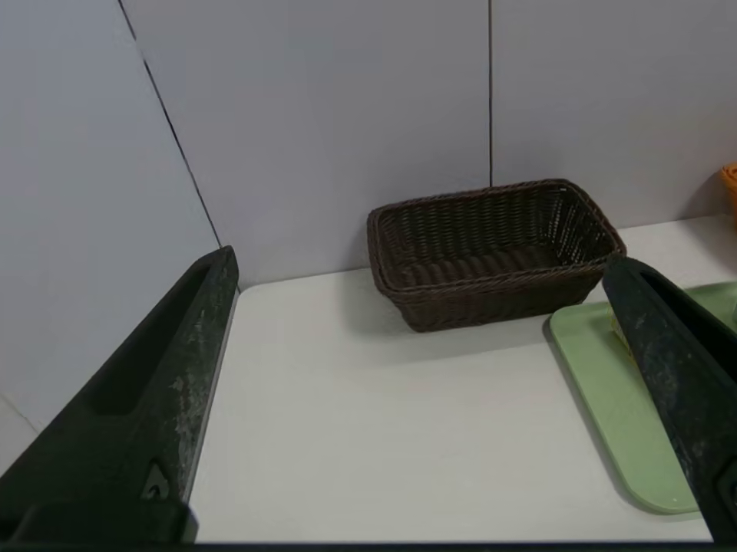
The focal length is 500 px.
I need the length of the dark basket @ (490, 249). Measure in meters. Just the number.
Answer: 0.293
